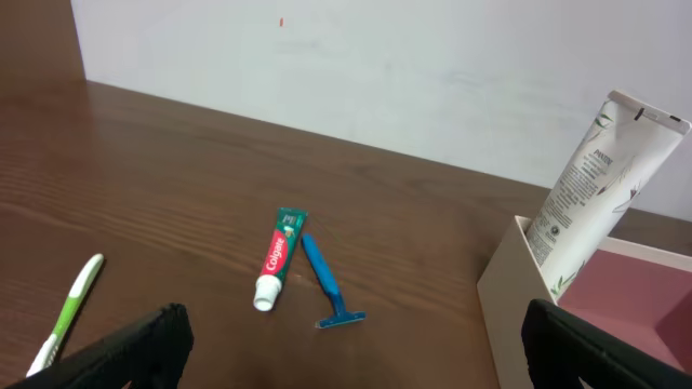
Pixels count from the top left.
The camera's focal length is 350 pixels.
Prompt: From pixel [66, 367], how far is pixel [289, 25]?
Options: 325 mm | 562 mm
Response: 562 mm

Prompt: Which of pixel [66, 367] and pixel [239, 298] is at the greater distance from the camera?
Options: pixel [239, 298] | pixel [66, 367]
Response: pixel [239, 298]

Prompt: Find the depth of pixel [670, 281].
Options: 328 mm | 494 mm
Response: 328 mm

Prompt: When you look at this photo, can you tell me which of the two, pixel [621, 97] or pixel [289, 25], is positioned farther away from the camera that took it?
Options: pixel [289, 25] | pixel [621, 97]
Response: pixel [289, 25]

Prompt: what's the real distance pixel [670, 281] to pixel [245, 34]
Options: 622 mm | 915 mm | 287 mm | 423 mm
Response: 622 mm

Prompt: Which of pixel [245, 34] and pixel [282, 305] is the camera farther from?
Options: pixel [245, 34] | pixel [282, 305]
Response: pixel [245, 34]

Prompt: Measure how far pixel [282, 305] and pixel [239, 298] are from each other.
Options: 9 mm | 18 mm | 5 mm | 37 mm
Response: 37 mm

